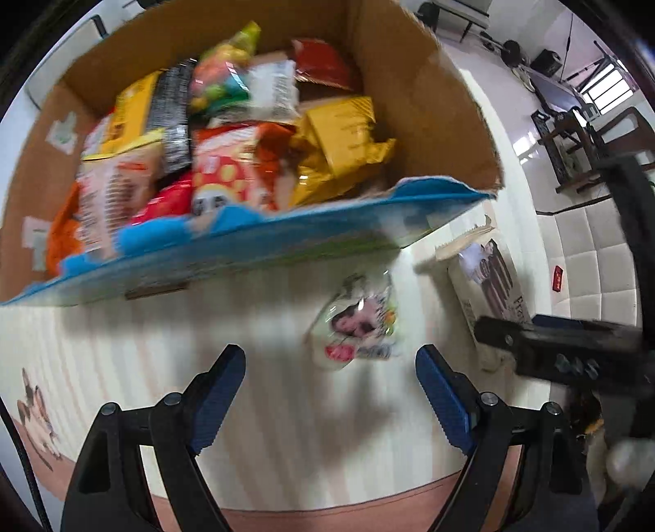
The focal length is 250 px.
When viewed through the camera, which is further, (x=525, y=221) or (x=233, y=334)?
(x=525, y=221)

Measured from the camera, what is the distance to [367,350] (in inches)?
6.34

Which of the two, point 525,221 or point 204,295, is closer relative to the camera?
point 204,295

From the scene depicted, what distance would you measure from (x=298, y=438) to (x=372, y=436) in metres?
0.058

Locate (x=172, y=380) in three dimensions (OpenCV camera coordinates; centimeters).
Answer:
(-12.2, 8.1, 15.7)

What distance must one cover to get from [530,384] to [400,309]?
188 millimetres

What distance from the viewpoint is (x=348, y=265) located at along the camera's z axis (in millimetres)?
174

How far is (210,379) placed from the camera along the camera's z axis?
0.079 meters

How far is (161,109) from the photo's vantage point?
133mm

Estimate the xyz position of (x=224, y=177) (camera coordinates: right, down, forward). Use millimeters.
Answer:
(-57, -54, 121)

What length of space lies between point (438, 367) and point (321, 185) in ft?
0.378

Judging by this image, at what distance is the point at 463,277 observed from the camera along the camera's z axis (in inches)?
6.19

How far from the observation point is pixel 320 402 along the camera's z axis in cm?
16.5

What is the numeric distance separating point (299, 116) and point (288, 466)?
276 mm

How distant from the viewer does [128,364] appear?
0.507 feet

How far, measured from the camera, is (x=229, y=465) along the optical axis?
0.154 meters

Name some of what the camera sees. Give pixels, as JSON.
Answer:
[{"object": "snack-filled cardboard box", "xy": [430, 122]}, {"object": "small clear pouch", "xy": [358, 323]}]
